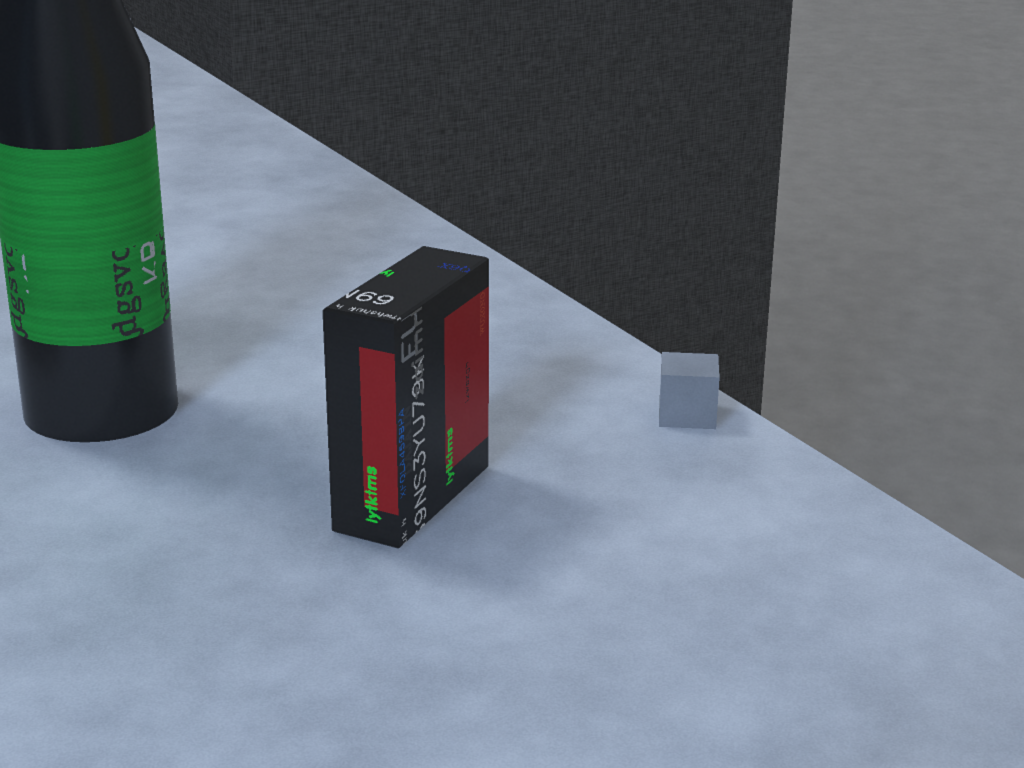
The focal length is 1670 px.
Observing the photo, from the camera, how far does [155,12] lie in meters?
1.569

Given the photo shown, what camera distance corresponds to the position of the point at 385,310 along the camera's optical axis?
539 millimetres

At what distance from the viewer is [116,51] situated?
1.934ft

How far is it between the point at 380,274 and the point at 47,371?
146 mm

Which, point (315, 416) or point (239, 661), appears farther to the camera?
point (315, 416)

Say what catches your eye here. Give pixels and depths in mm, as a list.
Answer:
- cube (689, 390): 645 mm

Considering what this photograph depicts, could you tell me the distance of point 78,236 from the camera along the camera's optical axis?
1.977ft

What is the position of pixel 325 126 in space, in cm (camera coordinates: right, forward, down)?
(-16.5, 148.3, -22.8)

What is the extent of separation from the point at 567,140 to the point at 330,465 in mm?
1091

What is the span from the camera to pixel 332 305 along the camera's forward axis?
542mm

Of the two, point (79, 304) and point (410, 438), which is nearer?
point (410, 438)

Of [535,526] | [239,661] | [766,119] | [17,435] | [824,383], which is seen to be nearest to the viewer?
[239,661]

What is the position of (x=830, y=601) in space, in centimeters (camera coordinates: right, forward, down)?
(10.2, 53.8, 7.0)

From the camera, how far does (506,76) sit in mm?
1556

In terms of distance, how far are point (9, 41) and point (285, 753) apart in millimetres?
274

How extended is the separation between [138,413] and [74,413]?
0.078 ft

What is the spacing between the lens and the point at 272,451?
63.1 cm

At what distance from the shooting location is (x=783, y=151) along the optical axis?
13.448 feet
